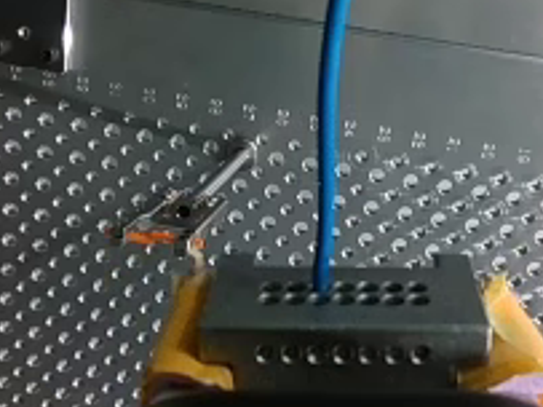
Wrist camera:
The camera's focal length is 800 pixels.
### Does the spot at (423, 121) lie beyond 870 millimetres of the camera? (yes/no)
no

### Quick check: how far is the spot at (81, 28) from the spot at (132, 330) in millimeters? Tell me briefly.
My estimate is 189 millimetres.

### Is the spot at (260, 108) at less than 880 millimetres from the camera? (yes/no)
yes

